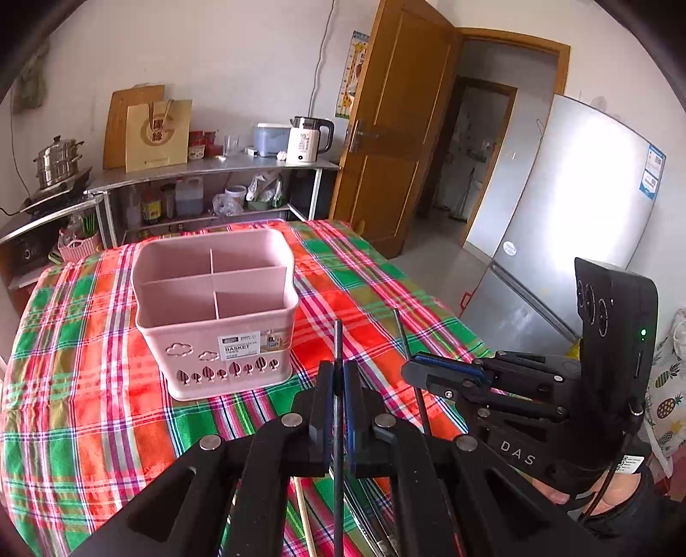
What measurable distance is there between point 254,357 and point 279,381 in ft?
0.180

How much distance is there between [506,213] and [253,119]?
2423mm

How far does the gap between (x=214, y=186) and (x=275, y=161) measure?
17.05 inches

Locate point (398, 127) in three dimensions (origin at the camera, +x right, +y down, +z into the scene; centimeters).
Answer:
(33.6, -99.6, 125.9)

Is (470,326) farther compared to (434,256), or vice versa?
(434,256)

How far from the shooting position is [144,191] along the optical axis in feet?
3.225

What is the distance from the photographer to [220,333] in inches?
7.96

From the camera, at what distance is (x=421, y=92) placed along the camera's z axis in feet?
3.826

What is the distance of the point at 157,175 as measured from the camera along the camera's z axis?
2.557 ft

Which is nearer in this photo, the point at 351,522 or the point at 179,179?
the point at 351,522

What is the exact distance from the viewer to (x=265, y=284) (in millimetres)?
245

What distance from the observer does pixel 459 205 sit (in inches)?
140.66

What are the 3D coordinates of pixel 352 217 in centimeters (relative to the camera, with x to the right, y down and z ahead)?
(7.3, -49.3, 151.2)

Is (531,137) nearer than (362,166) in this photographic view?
No

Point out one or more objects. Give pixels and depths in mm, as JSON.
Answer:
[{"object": "pink basket", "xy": [215, 309], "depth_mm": 233}]

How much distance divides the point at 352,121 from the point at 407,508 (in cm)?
140.5

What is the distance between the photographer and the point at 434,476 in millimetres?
54

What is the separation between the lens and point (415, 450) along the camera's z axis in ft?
0.212
